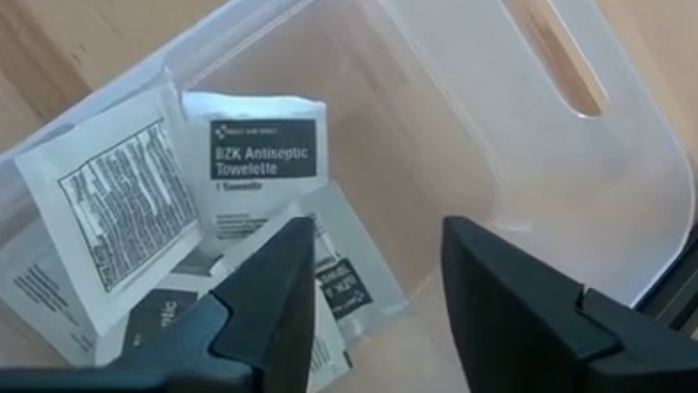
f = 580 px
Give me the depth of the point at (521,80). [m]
Roughly 0.210 meters from the viewpoint.
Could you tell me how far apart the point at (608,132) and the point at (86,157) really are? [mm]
They're about 157 millimeters apart.
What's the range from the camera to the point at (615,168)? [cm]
Around 19.3 centimeters.
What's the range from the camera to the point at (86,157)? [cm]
I'd estimate 14.7 centimeters.
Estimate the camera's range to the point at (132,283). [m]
I'd estimate 0.165 meters.
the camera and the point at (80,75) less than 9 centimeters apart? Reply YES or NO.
NO.
